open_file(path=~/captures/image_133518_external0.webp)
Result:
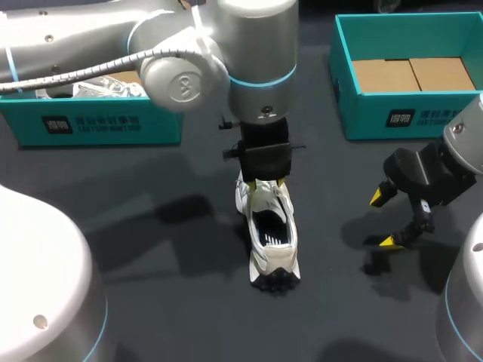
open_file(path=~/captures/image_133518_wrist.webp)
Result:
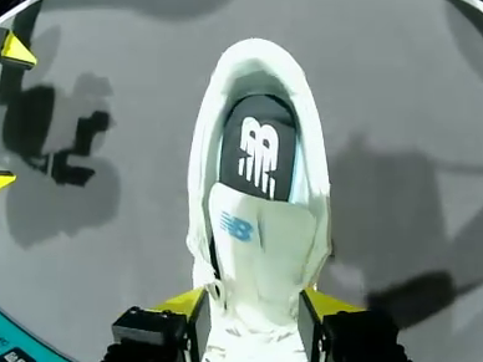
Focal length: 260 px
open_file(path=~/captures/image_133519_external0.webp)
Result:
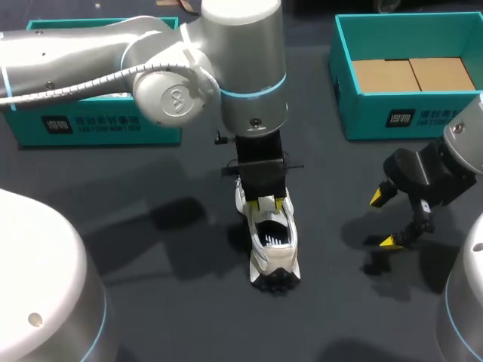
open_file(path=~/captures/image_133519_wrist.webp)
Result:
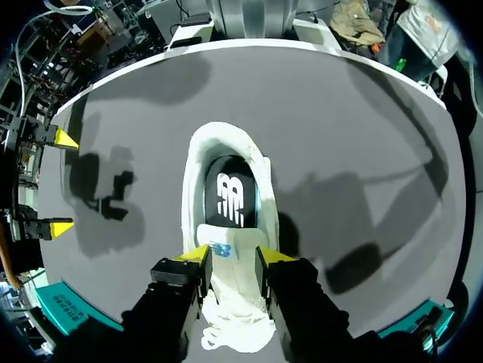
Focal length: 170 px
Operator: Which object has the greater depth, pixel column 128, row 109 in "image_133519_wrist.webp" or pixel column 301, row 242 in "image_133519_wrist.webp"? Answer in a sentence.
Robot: From the camera's viewpoint, the farther of pixel column 128, row 109 in "image_133519_wrist.webp" and pixel column 301, row 242 in "image_133519_wrist.webp" is pixel column 128, row 109 in "image_133519_wrist.webp".
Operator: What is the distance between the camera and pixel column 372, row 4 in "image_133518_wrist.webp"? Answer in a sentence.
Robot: The distance between the lens and pixel column 372, row 4 in "image_133518_wrist.webp" is 24.0 centimetres.
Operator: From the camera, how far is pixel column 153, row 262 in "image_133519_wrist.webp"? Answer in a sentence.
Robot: The distance from the camera to pixel column 153, row 262 in "image_133519_wrist.webp" comes out to 22.3 centimetres.
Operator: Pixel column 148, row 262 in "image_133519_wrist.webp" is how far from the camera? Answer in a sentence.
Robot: Along the camera's viewing axis, pixel column 148, row 262 in "image_133519_wrist.webp" is 22.3 centimetres out.
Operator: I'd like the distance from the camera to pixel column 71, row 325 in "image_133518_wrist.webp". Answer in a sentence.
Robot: The photo places pixel column 71, row 325 in "image_133518_wrist.webp" at a depth of 26.0 centimetres.
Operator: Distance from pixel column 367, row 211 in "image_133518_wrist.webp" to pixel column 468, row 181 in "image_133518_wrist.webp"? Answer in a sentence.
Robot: The distance of pixel column 468, row 181 in "image_133518_wrist.webp" from pixel column 367, row 211 in "image_133518_wrist.webp" is about 13.7 centimetres.
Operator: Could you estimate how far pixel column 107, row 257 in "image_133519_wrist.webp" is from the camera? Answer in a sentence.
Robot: Pixel column 107, row 257 in "image_133519_wrist.webp" has a depth from the camera of 22.9 centimetres.
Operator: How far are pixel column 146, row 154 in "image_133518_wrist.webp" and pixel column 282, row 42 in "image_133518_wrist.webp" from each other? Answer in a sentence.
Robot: distance from pixel column 146, row 154 in "image_133518_wrist.webp" to pixel column 282, row 42 in "image_133518_wrist.webp" is roughly 18.2 centimetres
